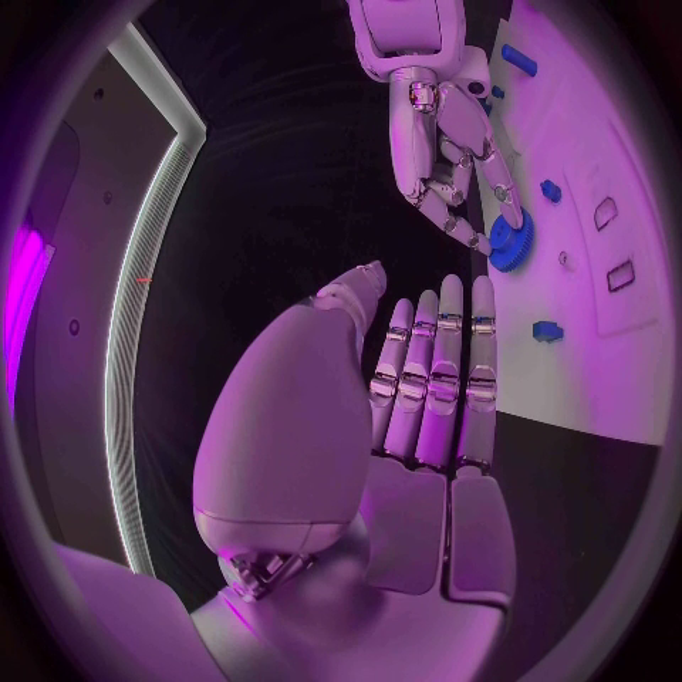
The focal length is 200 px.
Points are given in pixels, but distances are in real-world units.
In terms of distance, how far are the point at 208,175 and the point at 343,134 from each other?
3.091 feet

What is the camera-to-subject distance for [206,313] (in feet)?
2.56

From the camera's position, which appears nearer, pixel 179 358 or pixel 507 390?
pixel 507 390

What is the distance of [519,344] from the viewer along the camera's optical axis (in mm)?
163

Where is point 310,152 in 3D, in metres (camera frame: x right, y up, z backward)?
(-0.168, 0.732, -0.764)

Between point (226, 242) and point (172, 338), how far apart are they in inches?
20.50

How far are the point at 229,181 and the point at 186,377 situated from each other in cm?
90.0

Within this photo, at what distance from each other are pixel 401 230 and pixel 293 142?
722 mm

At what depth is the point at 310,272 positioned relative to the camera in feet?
2.28

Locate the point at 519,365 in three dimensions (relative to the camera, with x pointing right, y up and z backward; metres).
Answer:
(0.187, -0.021, -0.159)

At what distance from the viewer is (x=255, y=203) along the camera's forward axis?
793 mm

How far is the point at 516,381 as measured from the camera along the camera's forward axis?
15.9 centimetres

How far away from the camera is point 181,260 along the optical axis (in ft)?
2.86

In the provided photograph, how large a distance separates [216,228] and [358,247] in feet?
2.56

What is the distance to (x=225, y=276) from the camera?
77.9cm

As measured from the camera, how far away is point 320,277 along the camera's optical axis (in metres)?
0.69

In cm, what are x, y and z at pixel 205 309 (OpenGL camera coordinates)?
(-66.9, 12.5, -78.5)

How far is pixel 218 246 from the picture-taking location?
0.81 m

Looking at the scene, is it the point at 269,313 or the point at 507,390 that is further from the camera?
the point at 269,313

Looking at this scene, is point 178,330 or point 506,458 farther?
point 178,330

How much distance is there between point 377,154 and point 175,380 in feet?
4.25
